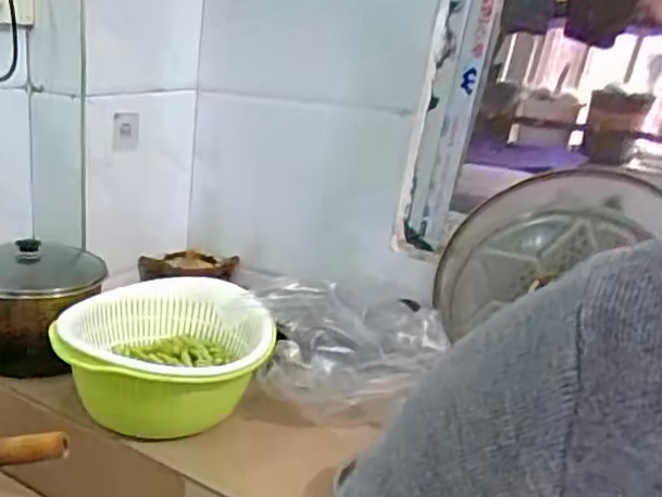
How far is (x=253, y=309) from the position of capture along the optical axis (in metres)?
0.888

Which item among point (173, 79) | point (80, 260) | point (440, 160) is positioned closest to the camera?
point (80, 260)

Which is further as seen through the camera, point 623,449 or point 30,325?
point 30,325

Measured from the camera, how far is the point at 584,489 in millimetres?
226

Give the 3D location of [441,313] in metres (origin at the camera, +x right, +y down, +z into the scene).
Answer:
(0.144, 0.099, 1.032)

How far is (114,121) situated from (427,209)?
0.509 m

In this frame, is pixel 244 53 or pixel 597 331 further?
pixel 244 53

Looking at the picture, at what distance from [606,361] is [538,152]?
2129mm

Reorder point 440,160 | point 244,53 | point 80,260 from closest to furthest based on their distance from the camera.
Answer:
point 80,260 → point 440,160 → point 244,53

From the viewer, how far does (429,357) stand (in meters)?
0.956

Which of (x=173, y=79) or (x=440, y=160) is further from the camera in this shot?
(x=173, y=79)

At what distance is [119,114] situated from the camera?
1.082 m

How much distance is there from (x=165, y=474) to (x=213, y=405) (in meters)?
0.102

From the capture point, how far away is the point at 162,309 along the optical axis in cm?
97.1

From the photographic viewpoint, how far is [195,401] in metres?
0.790

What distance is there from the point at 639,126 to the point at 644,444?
2083 mm

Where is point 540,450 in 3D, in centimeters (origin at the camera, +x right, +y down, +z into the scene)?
(6.4, 6.6, 23.3)

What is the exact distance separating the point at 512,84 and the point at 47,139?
4.766 ft

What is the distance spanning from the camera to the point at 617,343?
23.1cm

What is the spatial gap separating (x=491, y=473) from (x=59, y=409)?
0.793 metres

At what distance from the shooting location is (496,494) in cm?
23.9

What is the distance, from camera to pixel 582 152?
209.9 centimetres

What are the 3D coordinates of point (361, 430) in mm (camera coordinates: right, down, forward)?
(36, 252, 954)
